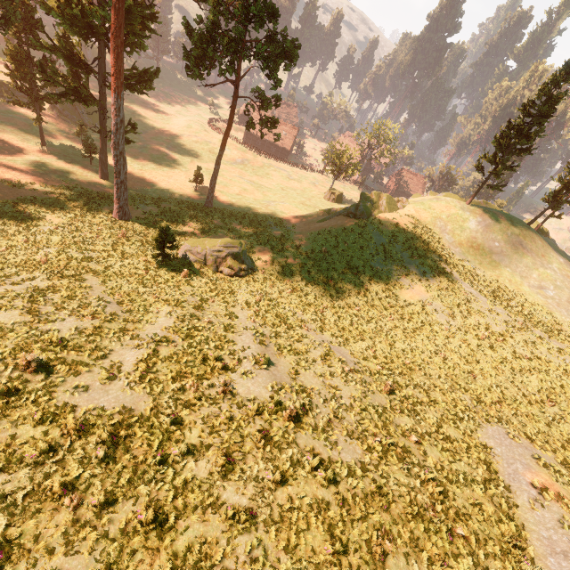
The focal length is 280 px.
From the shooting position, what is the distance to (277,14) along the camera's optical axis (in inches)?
906

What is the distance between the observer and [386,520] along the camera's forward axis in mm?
8367

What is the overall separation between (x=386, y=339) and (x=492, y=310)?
11.3 metres

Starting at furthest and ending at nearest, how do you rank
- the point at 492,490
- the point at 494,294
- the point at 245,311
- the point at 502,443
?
the point at 494,294 > the point at 245,311 > the point at 502,443 > the point at 492,490

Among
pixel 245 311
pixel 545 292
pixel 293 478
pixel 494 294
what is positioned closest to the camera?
pixel 293 478

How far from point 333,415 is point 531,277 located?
3407 centimetres

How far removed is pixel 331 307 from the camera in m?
23.1

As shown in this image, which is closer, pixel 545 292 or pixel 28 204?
pixel 28 204

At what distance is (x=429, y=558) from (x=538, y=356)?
19023mm

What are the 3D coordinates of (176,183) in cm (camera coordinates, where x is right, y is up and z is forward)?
(-1580, 1489, 4162)

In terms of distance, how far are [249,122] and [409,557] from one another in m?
34.0

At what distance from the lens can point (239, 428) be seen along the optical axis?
32.3 feet

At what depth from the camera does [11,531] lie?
20.2 ft

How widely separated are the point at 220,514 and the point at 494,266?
38.0 meters

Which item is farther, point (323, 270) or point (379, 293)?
point (323, 270)

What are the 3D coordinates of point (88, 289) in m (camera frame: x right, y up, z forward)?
(-11.35, -0.28, 16.47)

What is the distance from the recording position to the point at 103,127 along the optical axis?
3138 centimetres

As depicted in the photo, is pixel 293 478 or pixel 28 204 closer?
pixel 293 478

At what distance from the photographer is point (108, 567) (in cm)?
596

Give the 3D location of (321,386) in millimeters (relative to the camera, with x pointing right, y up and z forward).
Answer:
(1766, -4949, 13953)

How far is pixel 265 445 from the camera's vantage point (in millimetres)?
9289

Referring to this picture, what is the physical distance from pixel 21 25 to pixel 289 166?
48.7 m

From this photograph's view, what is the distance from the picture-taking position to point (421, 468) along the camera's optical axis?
433 inches
